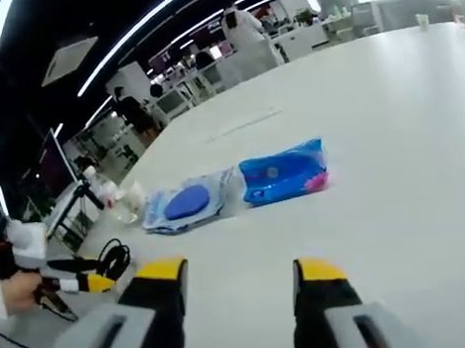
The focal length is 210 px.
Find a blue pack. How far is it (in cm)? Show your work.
Location: (295, 172)
Edge pixels: (245, 183), (325, 162)
Span in the image = sqrt((325 - 245)^2 + (183 - 162)^2) = 83 px
True span ≈ 12.6 cm
Distance = focal length * true span / span in the image = 210 * 12.6 / 83 = 31.9 cm
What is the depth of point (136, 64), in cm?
462.5
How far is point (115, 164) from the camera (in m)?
4.588
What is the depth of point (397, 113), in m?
0.277
